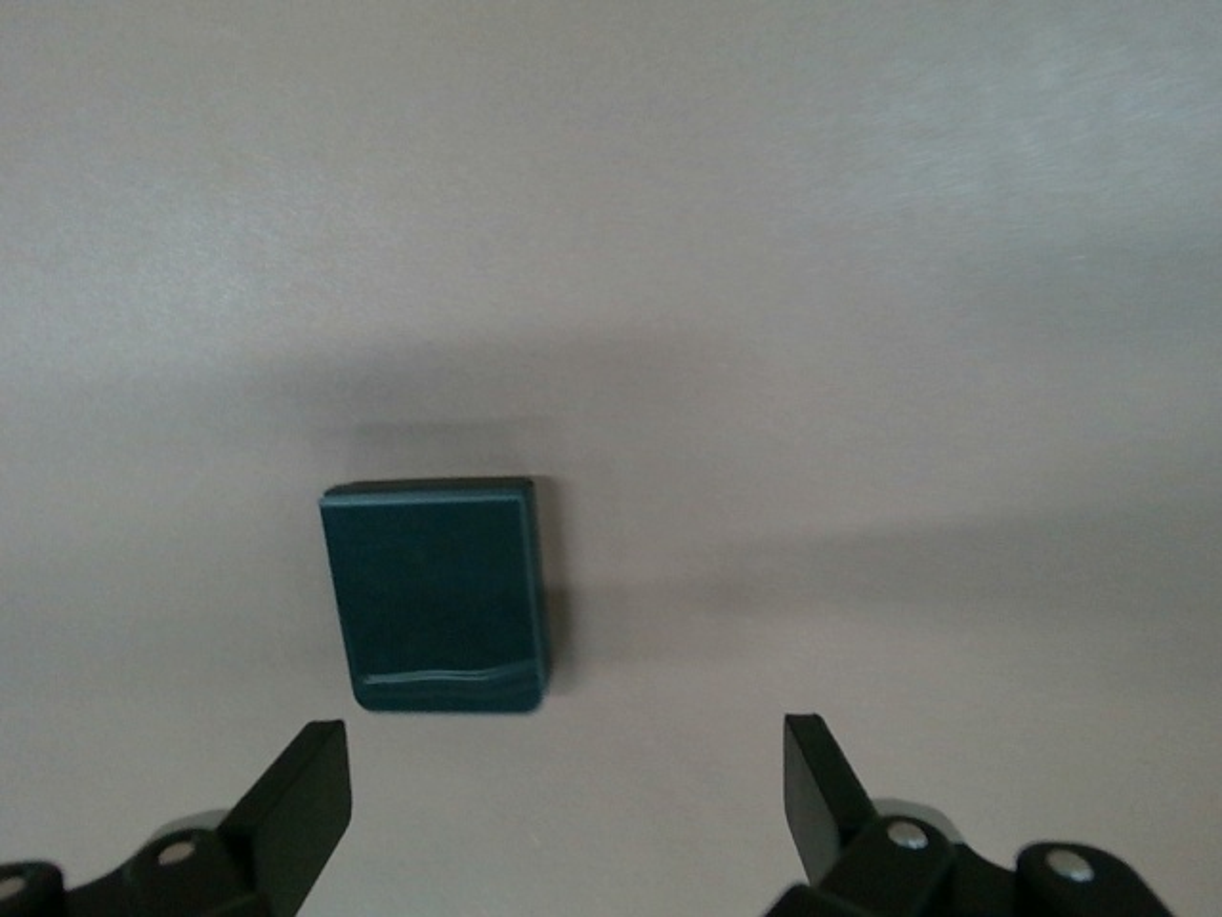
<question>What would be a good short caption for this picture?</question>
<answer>Dark teal block near gripper fingers</answer>
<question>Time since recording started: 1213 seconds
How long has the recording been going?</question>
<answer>The recording has been going for 1213 seconds.</answer>
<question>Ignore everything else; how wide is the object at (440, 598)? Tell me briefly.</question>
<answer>roughly 7.1 cm</answer>
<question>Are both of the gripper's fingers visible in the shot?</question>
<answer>Yes, one finger shows at the lower left and the other at the lower right.</answer>
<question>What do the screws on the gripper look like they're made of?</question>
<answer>Shiny metal</answer>
